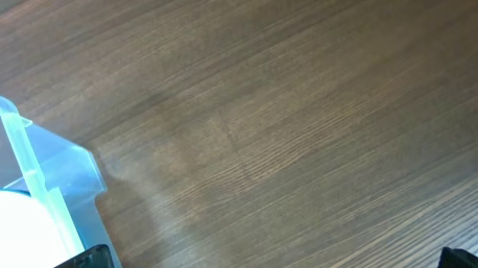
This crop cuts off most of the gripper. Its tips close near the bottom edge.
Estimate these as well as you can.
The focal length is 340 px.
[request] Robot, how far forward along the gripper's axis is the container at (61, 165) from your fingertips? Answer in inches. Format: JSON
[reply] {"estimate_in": 8.6}
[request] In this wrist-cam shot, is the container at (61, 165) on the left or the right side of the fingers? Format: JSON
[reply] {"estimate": "left"}
